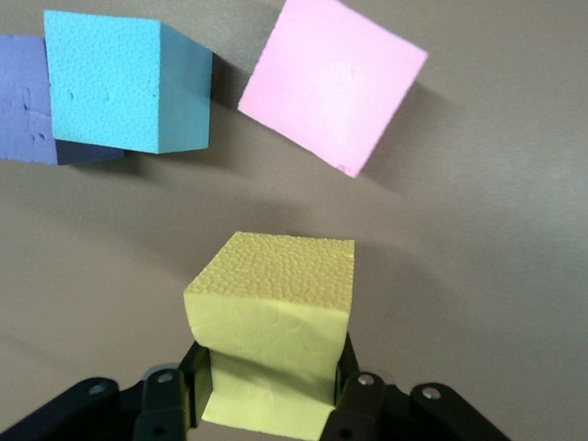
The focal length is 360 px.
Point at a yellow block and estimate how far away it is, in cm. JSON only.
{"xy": [268, 305], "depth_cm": 12.3}
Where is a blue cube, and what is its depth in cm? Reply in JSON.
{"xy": [130, 78], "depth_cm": 16.6}
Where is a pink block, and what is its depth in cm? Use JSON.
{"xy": [332, 80], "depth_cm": 15.5}
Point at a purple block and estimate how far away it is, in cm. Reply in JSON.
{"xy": [28, 141], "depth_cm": 18.6}
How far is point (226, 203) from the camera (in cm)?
23.9
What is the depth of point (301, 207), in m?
0.232
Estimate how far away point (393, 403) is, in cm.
11.0
